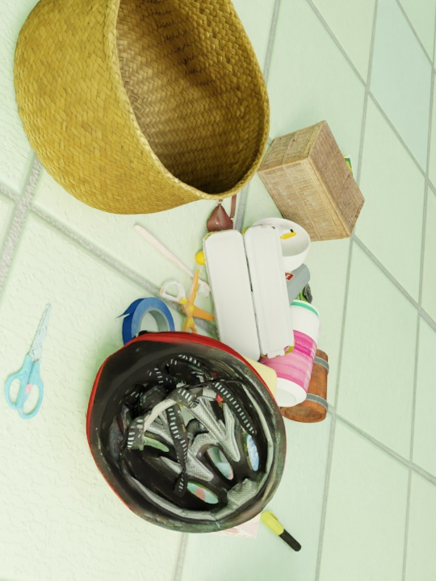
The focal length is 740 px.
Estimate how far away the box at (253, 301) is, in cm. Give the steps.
Opposite edges: (237, 231), (256, 361)
Physical size across the line of sight ≈ 20.0 cm
Apparent size = √((256 − 237)² + (361 − 231)²) = 131 px
Distance from the camera = focal length × physical size ÷ apparent size = 740 × 20.0 ÷ 131 = 113.0 cm
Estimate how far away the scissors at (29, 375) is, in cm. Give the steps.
Opposite edges: (46, 305), (36, 414)
Physical size across the line of sight ≈ 12.3 cm
Apparent size = √((46 − 36)² + (414 − 305)²) = 109 px
Distance from the camera = focal length × physical size ÷ apparent size = 740 × 12.3 ÷ 109 = 83.5 cm
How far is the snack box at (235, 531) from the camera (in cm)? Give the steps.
Opposite edges: (191, 491), (260, 520)
Physical size across the line of sight ≈ 10.4 cm
Apparent size = √((260 − 191)² + (520 − 491)²) = 75 px
Distance from the camera = focal length × physical size ÷ apparent size = 740 × 10.4 ÷ 75 = 102.6 cm
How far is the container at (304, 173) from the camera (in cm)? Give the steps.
Opposite edges: (284, 134), (339, 239)
Physical size across the line of sight ≈ 21.4 cm
Apparent size = √((339 − 284)² + (239 − 134)²) = 119 px
Distance from the camera = focal length × physical size ÷ apparent size = 740 × 21.4 ÷ 119 = 133.1 cm
